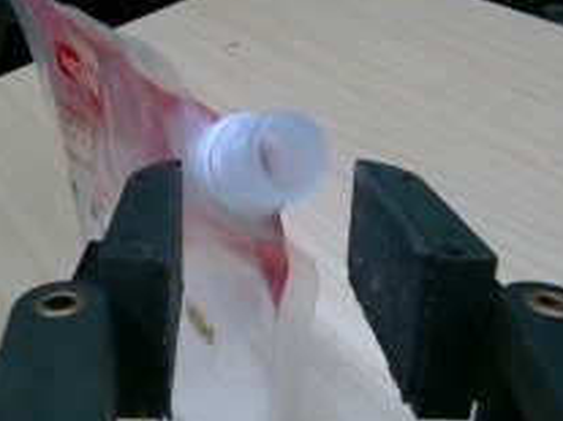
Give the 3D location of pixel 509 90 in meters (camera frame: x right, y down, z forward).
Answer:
(0.170, -0.091, 0.459)

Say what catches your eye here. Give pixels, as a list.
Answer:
- white spout [267,164]

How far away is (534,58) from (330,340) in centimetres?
31.8

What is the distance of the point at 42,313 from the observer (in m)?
0.065

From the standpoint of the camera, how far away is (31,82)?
48.7 cm

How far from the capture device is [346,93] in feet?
1.517

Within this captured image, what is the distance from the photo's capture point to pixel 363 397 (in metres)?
0.286

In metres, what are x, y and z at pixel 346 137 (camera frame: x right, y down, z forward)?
(0.045, -0.053, 0.424)

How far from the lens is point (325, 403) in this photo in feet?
0.929

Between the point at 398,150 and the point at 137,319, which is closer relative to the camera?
the point at 137,319

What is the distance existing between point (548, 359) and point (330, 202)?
315 millimetres

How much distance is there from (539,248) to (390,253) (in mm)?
292

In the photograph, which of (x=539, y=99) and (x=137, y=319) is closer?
(x=137, y=319)

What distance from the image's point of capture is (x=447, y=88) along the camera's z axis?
463mm

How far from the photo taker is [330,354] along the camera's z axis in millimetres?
301

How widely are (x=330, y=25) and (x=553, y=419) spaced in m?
0.519

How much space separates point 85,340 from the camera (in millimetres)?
61

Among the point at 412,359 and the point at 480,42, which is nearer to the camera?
the point at 412,359
